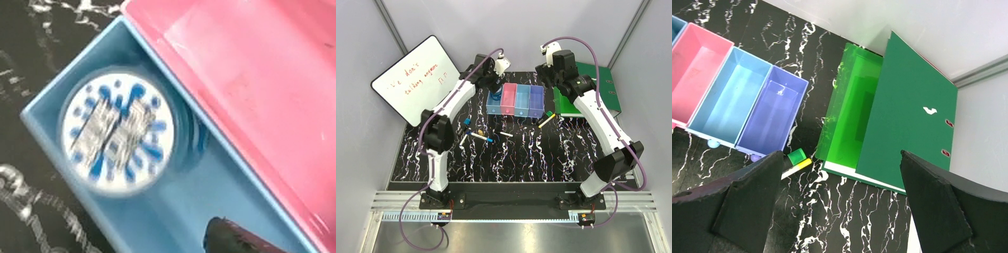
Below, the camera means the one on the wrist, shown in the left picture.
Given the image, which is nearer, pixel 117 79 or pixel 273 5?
pixel 117 79

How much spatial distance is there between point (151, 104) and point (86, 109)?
0.033m

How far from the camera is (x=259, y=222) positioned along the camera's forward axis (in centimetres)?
29.4

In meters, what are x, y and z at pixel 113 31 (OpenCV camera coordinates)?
(-0.027, -0.047, 0.248)

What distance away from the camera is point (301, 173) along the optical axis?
290 millimetres

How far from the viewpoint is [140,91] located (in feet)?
0.782

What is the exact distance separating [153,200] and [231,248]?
0.178 metres

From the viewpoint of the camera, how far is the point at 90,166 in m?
0.244

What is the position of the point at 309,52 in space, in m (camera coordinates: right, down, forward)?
(0.076, -0.040, 0.293)

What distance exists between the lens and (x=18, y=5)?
0.341 meters

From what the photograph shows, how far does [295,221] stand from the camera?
0.224 meters

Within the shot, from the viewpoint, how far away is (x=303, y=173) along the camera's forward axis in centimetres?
29.0

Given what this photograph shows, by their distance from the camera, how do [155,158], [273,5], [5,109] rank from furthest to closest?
[5,109]
[273,5]
[155,158]

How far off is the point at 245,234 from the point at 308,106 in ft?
0.572

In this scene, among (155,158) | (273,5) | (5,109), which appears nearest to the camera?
(155,158)

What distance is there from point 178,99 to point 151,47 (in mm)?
28

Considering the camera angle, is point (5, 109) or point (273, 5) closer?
point (273, 5)

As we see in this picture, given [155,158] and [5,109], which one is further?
[5,109]

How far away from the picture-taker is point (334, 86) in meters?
0.289

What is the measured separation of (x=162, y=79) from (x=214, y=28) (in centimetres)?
7.8

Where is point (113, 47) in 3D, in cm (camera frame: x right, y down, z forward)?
(-2.9, -4.0, 25.7)

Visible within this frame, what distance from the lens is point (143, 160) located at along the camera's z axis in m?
0.237

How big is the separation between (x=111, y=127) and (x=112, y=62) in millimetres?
40
